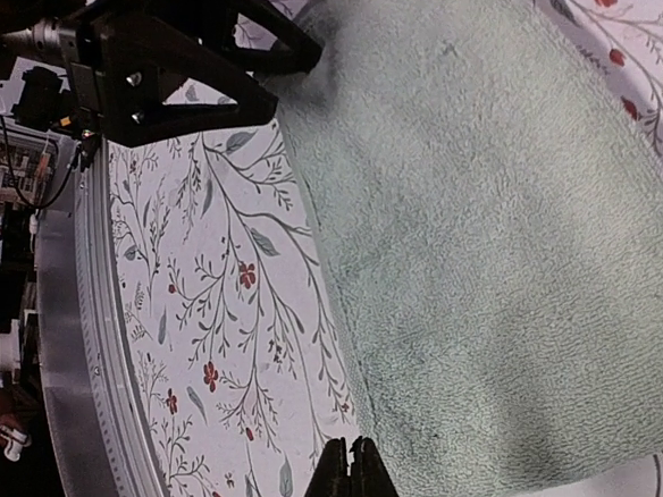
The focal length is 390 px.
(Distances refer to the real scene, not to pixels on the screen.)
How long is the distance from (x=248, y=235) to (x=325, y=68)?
0.10 m

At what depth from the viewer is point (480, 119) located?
13.3 centimetres

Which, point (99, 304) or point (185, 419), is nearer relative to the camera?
point (185, 419)

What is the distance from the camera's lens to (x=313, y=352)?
17.9 centimetres

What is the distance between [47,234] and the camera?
675 mm

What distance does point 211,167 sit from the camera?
0.840 feet

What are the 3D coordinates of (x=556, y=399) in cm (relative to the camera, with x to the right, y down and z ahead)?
(7.5, 5.1, 10.7)

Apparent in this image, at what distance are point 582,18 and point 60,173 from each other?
0.84m

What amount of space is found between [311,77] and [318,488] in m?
0.18

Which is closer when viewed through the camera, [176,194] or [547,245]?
[547,245]

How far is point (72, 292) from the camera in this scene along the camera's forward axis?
0.48m

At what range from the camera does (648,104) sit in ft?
0.32

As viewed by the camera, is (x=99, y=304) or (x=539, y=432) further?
(x=99, y=304)

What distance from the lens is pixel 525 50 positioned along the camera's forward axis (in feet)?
0.41

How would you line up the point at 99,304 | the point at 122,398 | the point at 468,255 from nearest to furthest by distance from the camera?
1. the point at 468,255
2. the point at 122,398
3. the point at 99,304

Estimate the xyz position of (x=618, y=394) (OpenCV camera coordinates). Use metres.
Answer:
(0.092, 0.047, 0.094)

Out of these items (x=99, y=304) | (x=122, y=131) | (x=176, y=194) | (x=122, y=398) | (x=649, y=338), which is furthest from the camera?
(x=99, y=304)

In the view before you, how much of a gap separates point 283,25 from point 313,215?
0.335 feet

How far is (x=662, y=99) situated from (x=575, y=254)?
0.07 metres

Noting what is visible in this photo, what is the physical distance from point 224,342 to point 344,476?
0.543ft

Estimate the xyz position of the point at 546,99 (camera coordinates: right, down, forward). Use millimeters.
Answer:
(78, -55, 119)

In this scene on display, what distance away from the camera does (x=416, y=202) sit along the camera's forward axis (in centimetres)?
14.4

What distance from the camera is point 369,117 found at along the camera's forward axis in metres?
0.16
